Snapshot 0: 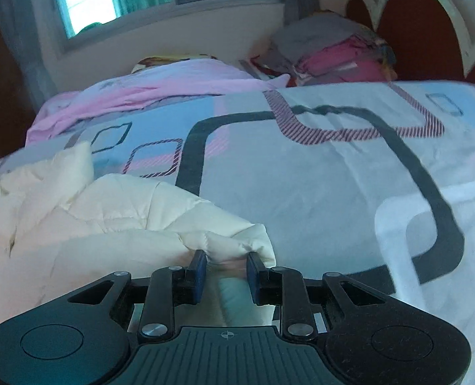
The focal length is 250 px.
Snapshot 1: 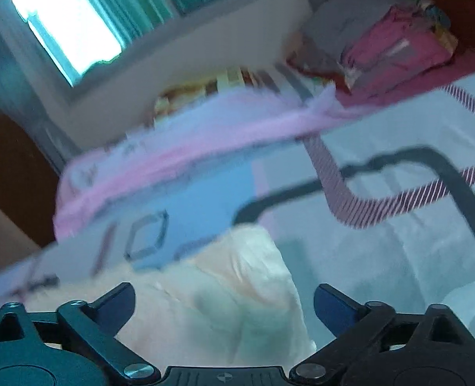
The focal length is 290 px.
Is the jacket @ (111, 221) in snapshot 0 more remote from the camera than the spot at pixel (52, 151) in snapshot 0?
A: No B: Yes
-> A
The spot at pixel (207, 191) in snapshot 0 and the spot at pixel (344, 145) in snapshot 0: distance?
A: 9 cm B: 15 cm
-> B
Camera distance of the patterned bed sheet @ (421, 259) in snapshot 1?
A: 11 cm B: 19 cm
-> B
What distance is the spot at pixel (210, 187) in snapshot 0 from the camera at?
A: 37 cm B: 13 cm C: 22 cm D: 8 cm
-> C
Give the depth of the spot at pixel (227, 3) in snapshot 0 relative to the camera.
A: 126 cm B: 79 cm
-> A
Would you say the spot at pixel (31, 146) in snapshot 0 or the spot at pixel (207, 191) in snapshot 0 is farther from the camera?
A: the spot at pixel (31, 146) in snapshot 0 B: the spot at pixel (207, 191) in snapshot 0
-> A
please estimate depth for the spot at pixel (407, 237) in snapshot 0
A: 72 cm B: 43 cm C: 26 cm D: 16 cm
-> D
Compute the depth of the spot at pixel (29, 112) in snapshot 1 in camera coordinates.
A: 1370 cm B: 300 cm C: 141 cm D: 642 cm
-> C
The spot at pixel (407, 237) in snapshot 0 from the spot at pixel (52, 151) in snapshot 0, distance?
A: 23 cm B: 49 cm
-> B
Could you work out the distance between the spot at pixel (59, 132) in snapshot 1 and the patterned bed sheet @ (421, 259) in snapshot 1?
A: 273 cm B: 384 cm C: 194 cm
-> C
